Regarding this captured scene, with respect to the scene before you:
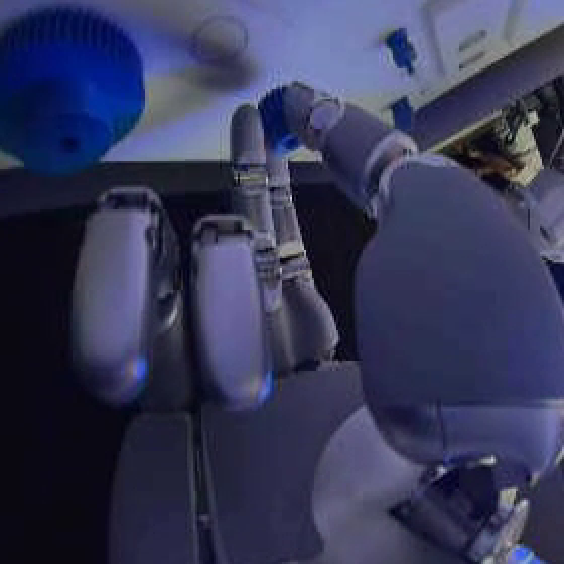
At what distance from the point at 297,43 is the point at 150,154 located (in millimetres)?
104

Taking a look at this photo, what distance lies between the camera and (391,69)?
157mm

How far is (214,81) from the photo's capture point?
11.6 centimetres

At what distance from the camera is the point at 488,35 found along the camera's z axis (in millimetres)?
123

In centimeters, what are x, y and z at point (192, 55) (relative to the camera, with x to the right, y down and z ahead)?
(-4.1, -7.2, 9.5)

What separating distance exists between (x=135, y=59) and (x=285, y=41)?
0.218ft

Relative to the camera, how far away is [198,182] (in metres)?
0.26

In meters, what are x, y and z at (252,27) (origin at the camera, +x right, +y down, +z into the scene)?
(-0.016, -0.082, 0.091)

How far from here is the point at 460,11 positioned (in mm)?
95

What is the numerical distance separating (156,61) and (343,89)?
5.05 inches

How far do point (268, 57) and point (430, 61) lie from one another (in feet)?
0.46

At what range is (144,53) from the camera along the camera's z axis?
0.08 m

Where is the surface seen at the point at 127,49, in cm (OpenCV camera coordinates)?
(-5.7, -5.9, 7.3)

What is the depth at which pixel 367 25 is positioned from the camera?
0.11 metres

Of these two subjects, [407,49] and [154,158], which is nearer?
[407,49]

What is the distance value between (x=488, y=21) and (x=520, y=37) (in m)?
0.09

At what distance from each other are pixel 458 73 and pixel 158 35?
24.6 cm

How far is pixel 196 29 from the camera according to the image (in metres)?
0.08

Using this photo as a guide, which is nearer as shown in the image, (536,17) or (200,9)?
(200,9)

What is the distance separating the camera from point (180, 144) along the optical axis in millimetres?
157
